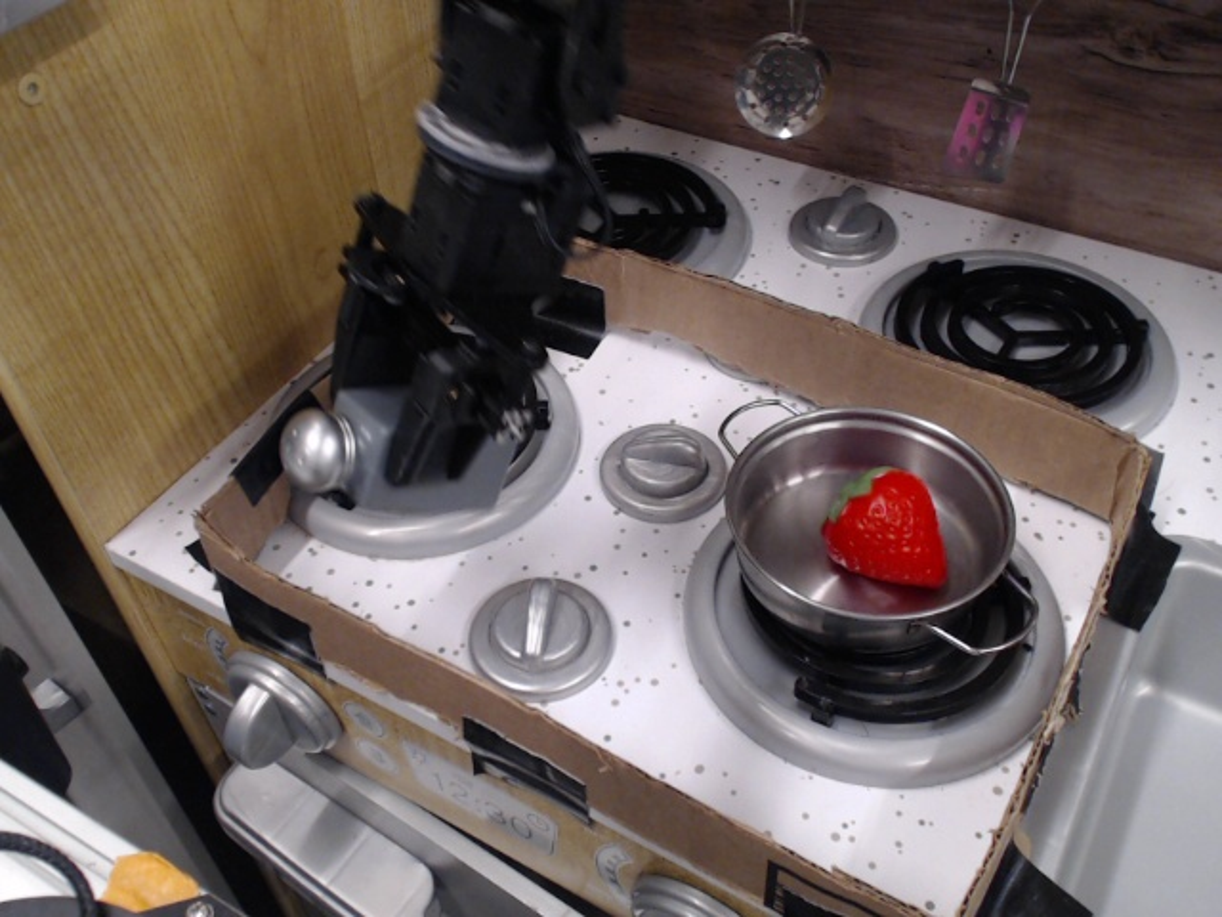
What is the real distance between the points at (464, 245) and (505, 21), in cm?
6.2
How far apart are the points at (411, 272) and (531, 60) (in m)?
0.074
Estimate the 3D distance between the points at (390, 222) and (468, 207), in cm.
5.4
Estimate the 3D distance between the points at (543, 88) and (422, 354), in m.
0.091
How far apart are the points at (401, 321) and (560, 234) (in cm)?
5.8
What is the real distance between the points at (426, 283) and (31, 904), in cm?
18.9
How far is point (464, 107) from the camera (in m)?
0.319
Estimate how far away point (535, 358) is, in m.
0.326
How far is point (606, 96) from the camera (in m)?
0.335
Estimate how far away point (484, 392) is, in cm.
33.8
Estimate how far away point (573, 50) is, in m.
0.303
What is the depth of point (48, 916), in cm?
26.4
